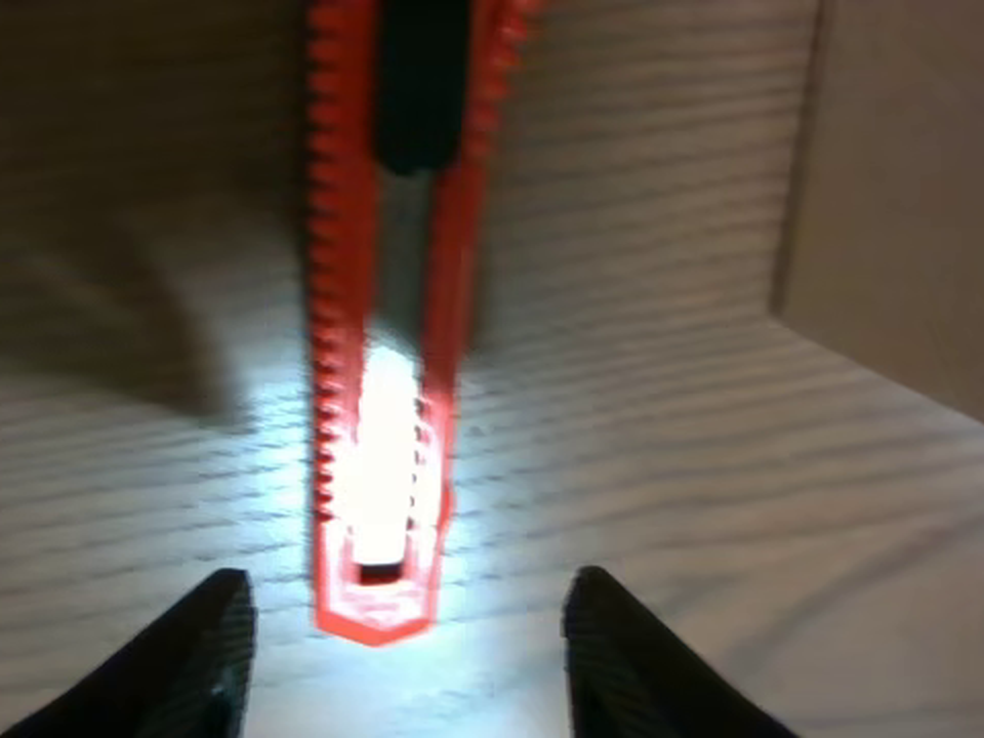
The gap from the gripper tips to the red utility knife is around 7.5 cm.
